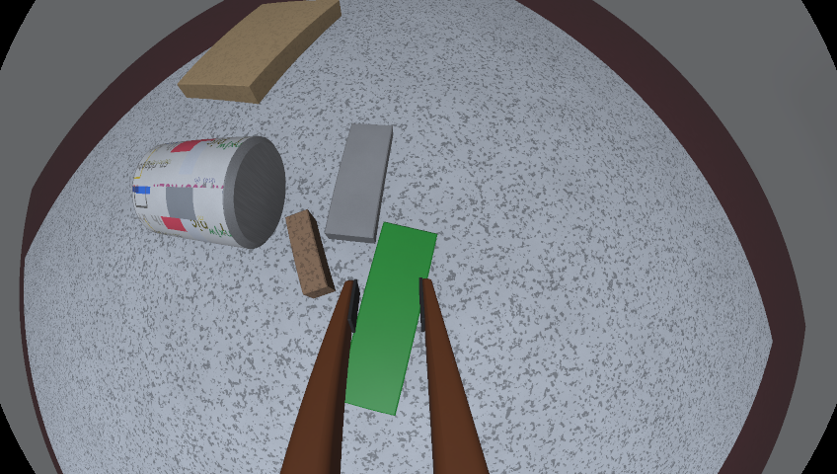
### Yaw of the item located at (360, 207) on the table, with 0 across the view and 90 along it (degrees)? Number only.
85

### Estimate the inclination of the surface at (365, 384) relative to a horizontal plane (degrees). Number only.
0

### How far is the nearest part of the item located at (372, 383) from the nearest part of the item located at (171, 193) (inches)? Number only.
3.1

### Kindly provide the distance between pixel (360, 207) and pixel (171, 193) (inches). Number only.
5.1

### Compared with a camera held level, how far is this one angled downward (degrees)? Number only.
71

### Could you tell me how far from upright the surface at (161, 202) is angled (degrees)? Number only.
50

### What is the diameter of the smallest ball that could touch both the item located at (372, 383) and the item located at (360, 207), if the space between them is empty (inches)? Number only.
0.3

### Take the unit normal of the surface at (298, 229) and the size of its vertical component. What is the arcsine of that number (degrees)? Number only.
90

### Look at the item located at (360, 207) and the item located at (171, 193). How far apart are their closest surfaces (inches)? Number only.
1.6

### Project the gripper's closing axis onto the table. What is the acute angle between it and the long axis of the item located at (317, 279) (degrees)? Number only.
71

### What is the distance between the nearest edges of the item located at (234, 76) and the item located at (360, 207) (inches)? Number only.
4.7

